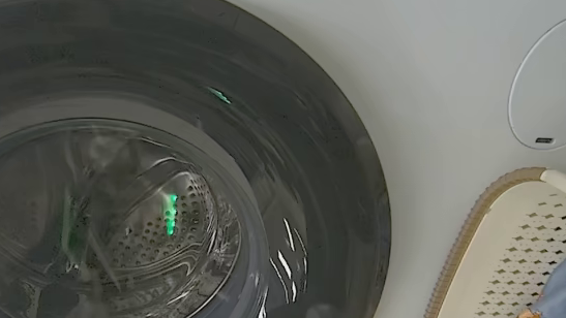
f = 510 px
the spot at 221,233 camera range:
0.451 meters.
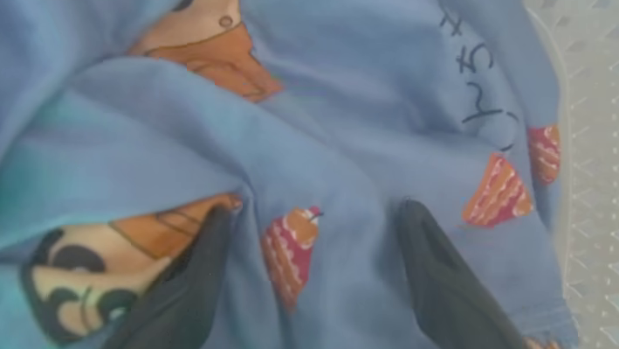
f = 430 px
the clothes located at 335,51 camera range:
0.110 meters.
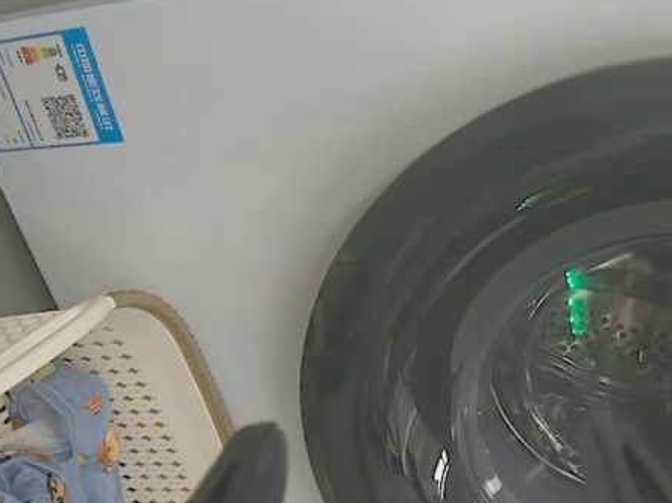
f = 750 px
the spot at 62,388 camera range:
0.489 meters.
